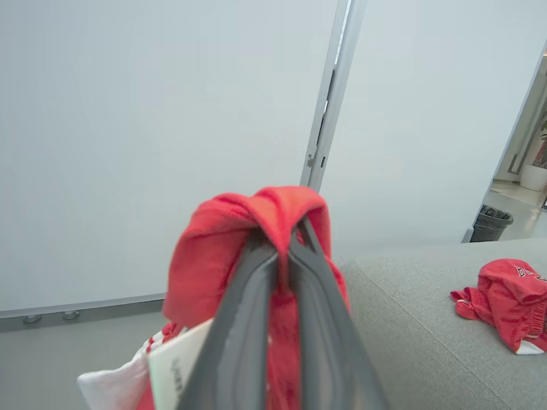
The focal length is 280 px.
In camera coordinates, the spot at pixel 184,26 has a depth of 0.552 m.
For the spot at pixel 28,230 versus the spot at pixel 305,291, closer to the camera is the spot at pixel 305,291.
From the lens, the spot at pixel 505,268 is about 0.460 m away.
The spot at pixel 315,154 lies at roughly 0.824 m from the camera.
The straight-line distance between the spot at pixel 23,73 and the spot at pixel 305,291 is 0.663 m.
